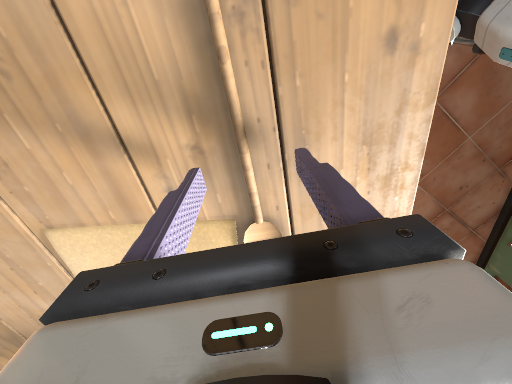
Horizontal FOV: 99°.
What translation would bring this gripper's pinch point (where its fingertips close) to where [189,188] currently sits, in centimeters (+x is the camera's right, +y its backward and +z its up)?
(-4.4, 4.3, -1.9)

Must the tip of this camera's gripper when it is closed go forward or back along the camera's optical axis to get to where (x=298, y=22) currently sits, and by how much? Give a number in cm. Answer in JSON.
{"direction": "back", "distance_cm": 4.0}

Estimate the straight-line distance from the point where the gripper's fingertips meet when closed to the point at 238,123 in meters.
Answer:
0.04

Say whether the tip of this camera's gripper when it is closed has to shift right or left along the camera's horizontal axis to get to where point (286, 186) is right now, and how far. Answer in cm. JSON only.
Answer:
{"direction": "right", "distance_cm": 4.1}

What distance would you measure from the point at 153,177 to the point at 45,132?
0.322 ft

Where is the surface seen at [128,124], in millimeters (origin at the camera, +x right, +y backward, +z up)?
(-116, -198, 62)

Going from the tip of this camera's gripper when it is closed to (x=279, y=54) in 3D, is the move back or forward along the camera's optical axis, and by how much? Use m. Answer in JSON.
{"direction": "back", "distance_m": 0.030}

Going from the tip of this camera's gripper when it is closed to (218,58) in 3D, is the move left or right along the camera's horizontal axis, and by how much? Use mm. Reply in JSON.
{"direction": "left", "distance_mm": 23}

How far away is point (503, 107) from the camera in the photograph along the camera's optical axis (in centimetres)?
108.4

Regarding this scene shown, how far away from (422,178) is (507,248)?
2.482ft

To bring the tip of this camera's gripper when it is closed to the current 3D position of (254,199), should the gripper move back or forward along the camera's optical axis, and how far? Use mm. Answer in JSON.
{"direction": "forward", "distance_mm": 24}

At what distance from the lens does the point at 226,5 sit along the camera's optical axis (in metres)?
0.16

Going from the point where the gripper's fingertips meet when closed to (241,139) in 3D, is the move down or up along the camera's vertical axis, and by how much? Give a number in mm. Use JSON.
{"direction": "up", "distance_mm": 27}

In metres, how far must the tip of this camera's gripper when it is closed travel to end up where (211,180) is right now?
0.05

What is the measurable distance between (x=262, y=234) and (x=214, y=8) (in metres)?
0.21

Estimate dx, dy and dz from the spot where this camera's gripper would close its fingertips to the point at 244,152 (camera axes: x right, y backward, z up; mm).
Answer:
(-4, 2, 16)

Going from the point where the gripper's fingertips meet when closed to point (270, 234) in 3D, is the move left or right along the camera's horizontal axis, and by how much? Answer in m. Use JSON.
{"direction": "right", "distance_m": 0.024}

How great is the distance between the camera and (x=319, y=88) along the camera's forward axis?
0.628ft

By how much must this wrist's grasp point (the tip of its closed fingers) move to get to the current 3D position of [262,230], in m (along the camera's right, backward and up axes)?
(0.014, -0.052, -0.067)

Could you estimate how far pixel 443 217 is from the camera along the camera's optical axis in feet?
4.65
